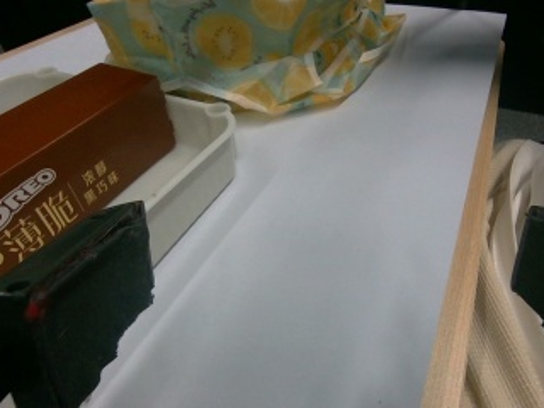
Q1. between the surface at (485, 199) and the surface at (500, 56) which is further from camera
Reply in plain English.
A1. It's the surface at (500, 56).

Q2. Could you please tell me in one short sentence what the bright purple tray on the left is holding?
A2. The tray is actually white rather than purple, and it is holding a brown box.

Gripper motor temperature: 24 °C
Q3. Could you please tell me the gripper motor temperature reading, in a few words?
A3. It is 24 °C.

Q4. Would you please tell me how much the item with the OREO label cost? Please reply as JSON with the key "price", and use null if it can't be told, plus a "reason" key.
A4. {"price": null, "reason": "The price can't be told from the photo."}

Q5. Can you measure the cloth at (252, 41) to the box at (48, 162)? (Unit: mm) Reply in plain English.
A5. Around 170mm, point to point.

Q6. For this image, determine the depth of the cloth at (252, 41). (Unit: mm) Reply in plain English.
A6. Looks like 285mm.

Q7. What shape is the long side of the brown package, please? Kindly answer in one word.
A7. Rectangular

